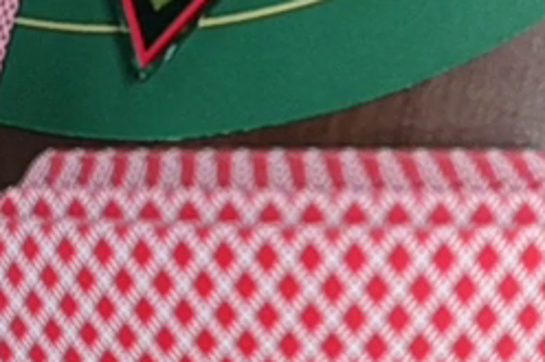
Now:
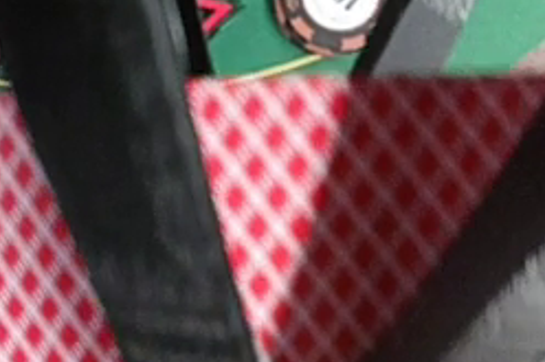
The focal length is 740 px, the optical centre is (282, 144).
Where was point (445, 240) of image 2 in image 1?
moved
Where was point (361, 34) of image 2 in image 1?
out of view
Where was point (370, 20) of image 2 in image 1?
out of view
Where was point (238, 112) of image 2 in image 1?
moved
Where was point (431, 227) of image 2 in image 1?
moved
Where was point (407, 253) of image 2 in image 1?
moved
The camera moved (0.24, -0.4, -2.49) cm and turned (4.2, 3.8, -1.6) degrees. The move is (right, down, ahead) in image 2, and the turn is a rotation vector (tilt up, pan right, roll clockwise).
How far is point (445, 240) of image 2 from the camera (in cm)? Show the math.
Same point in image 1: it moved, so can't triangulate
Estimated depth: about 6.4 cm
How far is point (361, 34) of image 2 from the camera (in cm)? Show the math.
Same point in image 1: out of view, so can't triangulate
Estimated depth: about 24.8 cm
